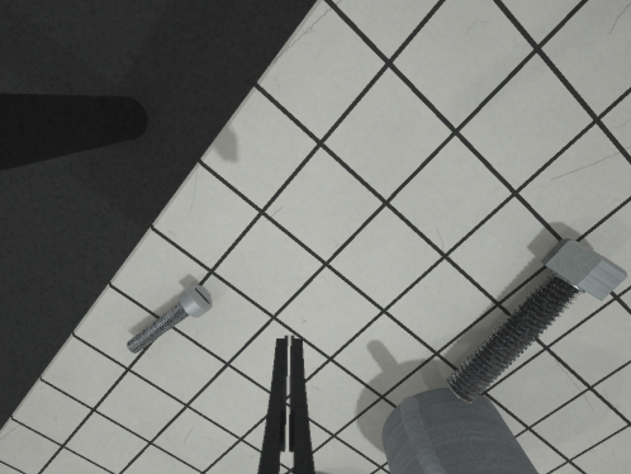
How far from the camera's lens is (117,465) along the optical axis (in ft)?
0.911

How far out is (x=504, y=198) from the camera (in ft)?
0.723

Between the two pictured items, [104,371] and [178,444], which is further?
[178,444]

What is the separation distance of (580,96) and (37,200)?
3.407 feet

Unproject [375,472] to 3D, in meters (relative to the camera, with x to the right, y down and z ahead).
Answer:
(0.046, 0.186, 0.291)

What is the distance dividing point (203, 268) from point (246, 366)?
0.258ft

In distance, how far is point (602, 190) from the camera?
0.728 feet

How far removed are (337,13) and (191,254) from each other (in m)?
0.149

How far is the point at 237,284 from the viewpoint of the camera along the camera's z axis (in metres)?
0.229

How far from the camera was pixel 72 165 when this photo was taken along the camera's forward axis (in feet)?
2.732

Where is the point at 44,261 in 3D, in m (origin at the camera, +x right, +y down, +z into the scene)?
(-0.705, 0.065, 0.907)

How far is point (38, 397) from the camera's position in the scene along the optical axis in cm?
25.2

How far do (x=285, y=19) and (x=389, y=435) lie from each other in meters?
0.773

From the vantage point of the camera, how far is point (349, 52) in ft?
0.625

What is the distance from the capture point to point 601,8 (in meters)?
0.192

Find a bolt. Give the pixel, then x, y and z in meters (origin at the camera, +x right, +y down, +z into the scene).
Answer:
[536, 314], at (0.124, 0.045, 0.222)
